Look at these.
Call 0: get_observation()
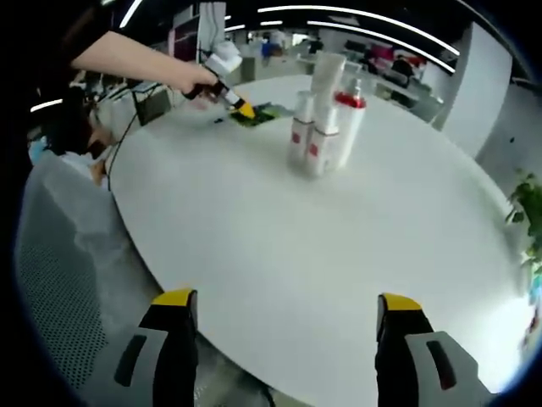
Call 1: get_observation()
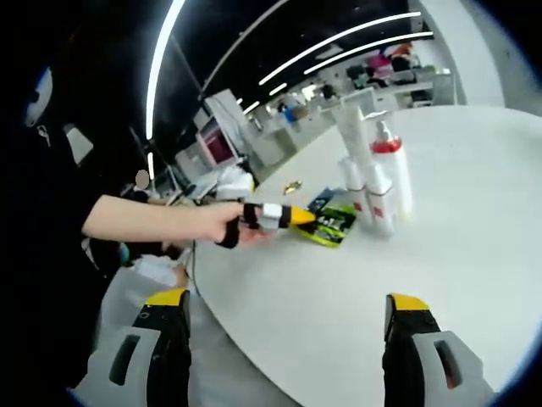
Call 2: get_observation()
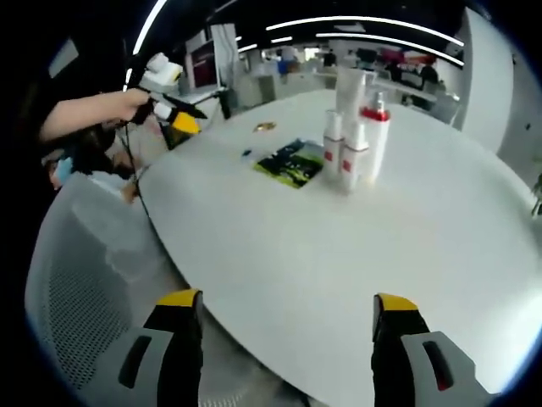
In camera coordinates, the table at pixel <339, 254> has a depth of 202 mm.
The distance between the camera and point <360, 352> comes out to 122 mm.
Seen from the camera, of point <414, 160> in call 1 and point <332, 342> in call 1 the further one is point <414, 160> in call 1.
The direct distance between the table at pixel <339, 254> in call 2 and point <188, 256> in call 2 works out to 200 mm.
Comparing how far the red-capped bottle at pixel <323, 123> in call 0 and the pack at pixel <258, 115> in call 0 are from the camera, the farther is the pack.
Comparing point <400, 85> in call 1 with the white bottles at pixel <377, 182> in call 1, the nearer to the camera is the white bottles at pixel <377, 182> in call 1.
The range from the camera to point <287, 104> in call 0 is 473 mm.
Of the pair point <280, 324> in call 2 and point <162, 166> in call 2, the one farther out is point <162, 166> in call 2.
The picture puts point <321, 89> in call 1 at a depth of 3431 mm.
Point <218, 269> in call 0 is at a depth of 177 mm.
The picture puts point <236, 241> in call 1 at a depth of 310 mm.
